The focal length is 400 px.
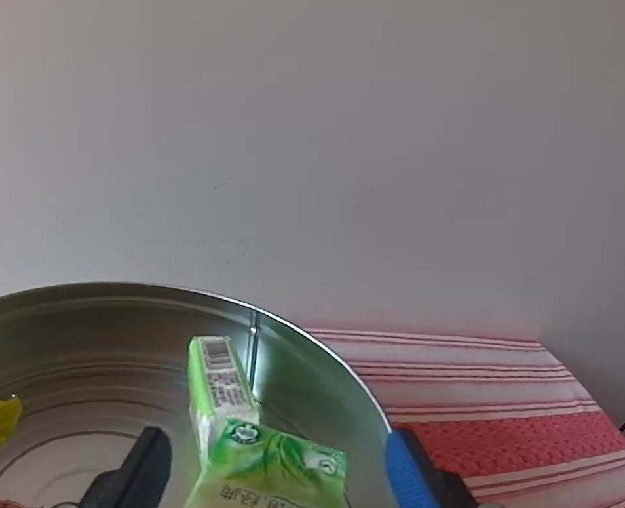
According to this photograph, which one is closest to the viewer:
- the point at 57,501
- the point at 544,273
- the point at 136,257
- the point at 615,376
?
the point at 57,501

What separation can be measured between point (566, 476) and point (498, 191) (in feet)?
0.803

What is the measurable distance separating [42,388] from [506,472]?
0.309 metres

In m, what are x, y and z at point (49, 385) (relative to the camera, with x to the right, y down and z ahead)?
(-0.170, 0.078, 0.208)

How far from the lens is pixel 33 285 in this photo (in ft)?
0.976

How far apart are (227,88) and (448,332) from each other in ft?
0.983

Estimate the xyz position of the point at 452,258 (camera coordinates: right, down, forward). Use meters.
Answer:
(0.129, 0.001, 0.354)

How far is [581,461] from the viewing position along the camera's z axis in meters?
0.220

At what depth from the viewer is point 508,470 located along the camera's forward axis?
0.686ft

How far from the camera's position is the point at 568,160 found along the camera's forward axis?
1.115ft

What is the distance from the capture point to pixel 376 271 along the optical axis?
0.347m

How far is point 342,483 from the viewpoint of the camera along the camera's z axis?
0.417 feet

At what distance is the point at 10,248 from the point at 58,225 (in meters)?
0.057

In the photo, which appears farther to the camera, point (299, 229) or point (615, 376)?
point (615, 376)

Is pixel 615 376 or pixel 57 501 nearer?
pixel 57 501

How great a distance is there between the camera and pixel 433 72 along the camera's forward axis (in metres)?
0.297

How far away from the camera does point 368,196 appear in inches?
12.75

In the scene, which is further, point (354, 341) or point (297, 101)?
point (354, 341)

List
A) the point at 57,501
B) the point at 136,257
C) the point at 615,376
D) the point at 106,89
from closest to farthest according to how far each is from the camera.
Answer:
the point at 57,501 < the point at 106,89 < the point at 136,257 < the point at 615,376

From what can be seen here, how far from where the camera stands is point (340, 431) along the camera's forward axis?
179mm

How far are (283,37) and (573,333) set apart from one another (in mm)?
448

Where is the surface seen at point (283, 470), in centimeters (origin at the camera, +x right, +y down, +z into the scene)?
(-0.9, 7.6, 12.7)

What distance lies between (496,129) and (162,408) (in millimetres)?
346
